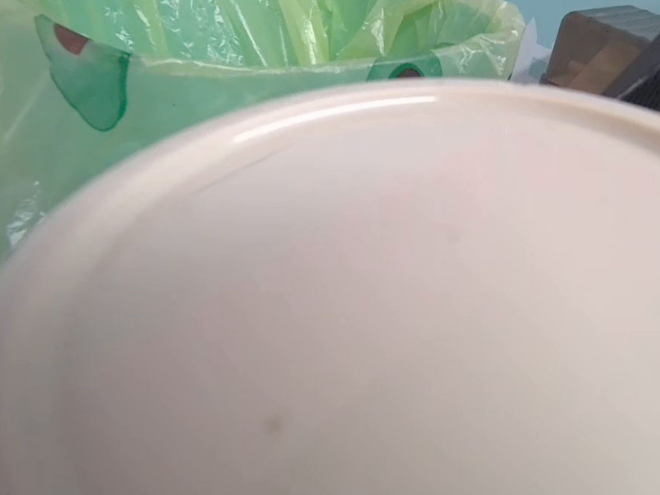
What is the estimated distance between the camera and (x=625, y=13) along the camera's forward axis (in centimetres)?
52.6

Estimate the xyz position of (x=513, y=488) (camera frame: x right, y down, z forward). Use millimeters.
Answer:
(16, 19, 41)

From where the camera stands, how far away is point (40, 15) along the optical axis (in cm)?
16.0

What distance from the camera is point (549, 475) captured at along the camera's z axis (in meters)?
0.041

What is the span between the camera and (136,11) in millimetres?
303

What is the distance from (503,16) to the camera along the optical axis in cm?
23.5

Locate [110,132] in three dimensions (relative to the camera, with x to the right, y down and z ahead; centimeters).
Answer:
(-5.8, -3.1, 15.5)

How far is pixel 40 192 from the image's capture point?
0.530 ft

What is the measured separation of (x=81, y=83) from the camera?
0.152 metres

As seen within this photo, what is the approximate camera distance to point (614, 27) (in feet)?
1.525

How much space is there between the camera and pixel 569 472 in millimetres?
41
